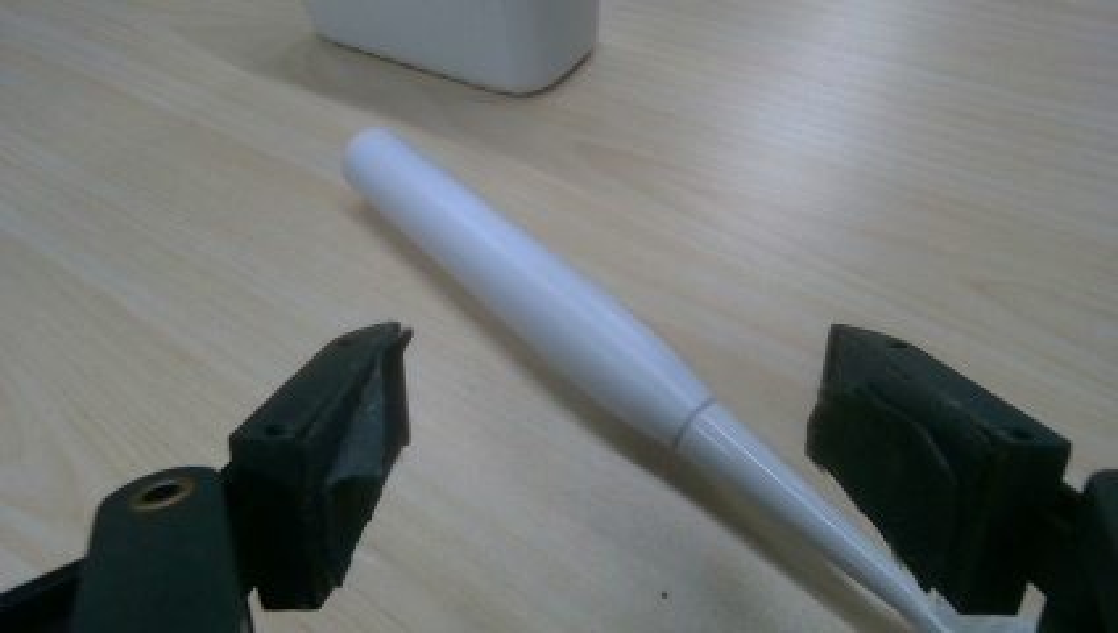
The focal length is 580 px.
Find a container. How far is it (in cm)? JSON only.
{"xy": [462, 35], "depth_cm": 23.6}
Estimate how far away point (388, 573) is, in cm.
13.3
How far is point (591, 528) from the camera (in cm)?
13.8
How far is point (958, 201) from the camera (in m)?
0.204
